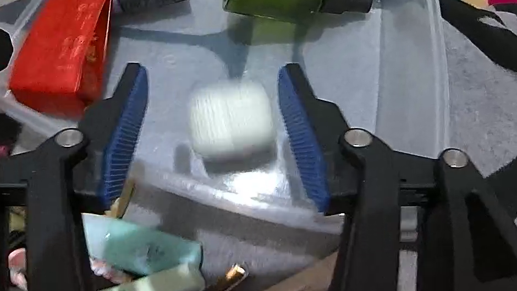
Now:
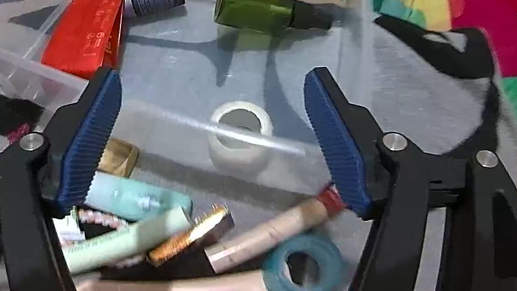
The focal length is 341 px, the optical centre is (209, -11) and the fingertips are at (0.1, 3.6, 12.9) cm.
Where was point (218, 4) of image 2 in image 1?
out of view
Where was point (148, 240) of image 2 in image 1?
out of view
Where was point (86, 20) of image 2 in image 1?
[66, 16]
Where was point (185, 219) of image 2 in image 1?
[193, 274]
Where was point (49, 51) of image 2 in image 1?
[22, 57]
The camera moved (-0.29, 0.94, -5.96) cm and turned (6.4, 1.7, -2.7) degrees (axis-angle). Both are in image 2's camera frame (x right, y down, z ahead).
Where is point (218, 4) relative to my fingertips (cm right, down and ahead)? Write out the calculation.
Same point in image 1: out of view, so can't triangulate
Depth ~ 25.8 cm
Right of the camera = (x - centre x) * depth / focal length = (218 - 209) * 25.8 / 341 = 0.7 cm
Down from the camera = (y - centre y) * depth / focal length = (4 - (-11)) * 25.8 / 341 = 1.1 cm
Offset = (right, down, depth) - fingertips = (0.7, 1.1, 25.8) - (0.1, 3.6, 12.9) = (0.6, -2.5, 12.9) cm
If I closed now, would that point be between the fingertips? no
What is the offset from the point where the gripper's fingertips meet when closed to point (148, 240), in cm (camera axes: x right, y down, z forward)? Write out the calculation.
Same point in image 1: out of view, so can't triangulate
Depth ~ 13.8 cm
Right of the camera ~ -3.1 cm
Down from the camera ~ 12.9 cm
Offset = (right, down, depth) - fingertips = (-3.1, 12.9, 13.8) - (0.1, 3.6, 12.9) = (-3.2, 9.3, 0.9) cm
If I closed now, would that point be between the fingertips? no
